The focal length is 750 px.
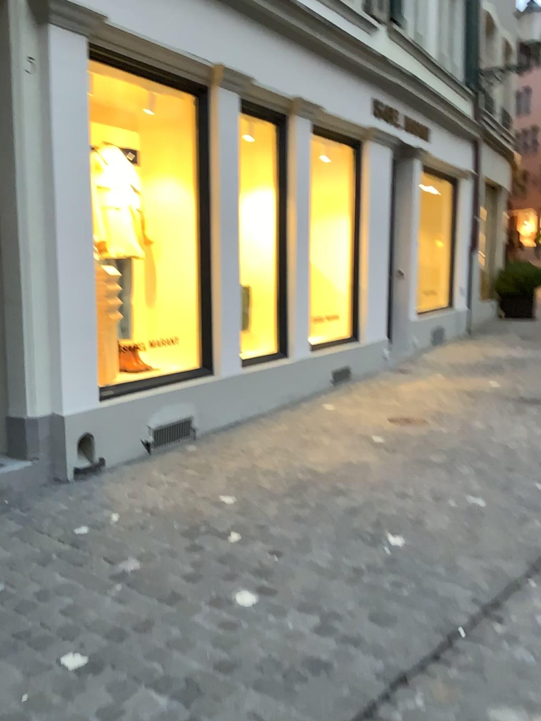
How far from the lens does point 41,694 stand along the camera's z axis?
2287 millimetres

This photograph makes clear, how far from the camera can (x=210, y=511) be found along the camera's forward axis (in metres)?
3.92

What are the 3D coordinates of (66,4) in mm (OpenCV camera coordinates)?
(-1150, -2001, 4210)

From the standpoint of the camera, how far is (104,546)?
11.3 feet

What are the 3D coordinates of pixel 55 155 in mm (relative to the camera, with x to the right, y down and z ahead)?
(-1222, -1162, 4238)

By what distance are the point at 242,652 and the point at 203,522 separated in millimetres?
1245

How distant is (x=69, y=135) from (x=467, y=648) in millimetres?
3394

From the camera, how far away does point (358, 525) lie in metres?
3.77

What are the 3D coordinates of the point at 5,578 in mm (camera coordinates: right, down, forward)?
(-1111, 918, 3095)

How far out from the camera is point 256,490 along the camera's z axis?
426cm

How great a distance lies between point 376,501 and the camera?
163 inches

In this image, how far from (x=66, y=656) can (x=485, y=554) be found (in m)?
1.93

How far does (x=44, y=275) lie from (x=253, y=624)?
247cm

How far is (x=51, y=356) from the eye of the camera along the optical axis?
172 inches

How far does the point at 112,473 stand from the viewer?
4581 mm

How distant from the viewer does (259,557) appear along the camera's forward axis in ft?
11.0

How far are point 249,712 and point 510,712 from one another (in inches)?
30.7
